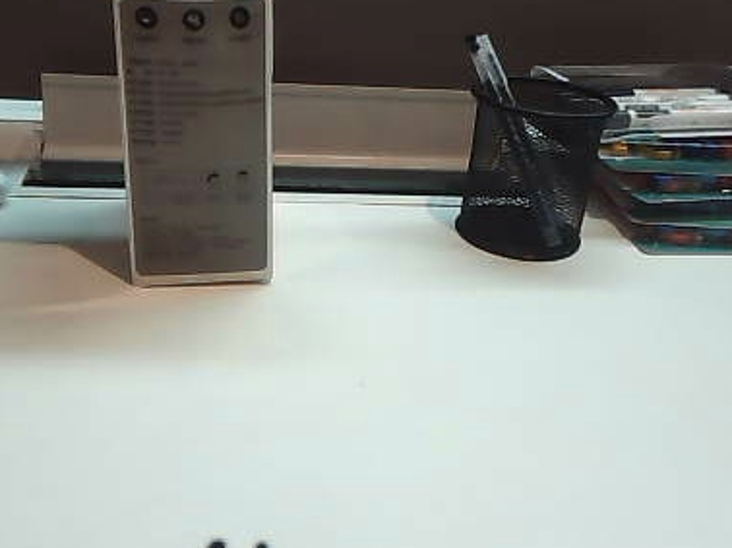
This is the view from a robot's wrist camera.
Depth to pixel (x=533, y=454), please. Report lengths in millimeters. Just the number.
Answer: 397
Depth estimate for pixel (x=235, y=248), please. Report lengths in millimeters. Just the number.
Answer: 494
What distance is pixel (x=382, y=409) from the camera at? Report lengths in millimeters. Just the number.
Answer: 413
what is distance of pixel (x=427, y=382) to the camera
Report lengths in millimeters. Just the number.
Answer: 436
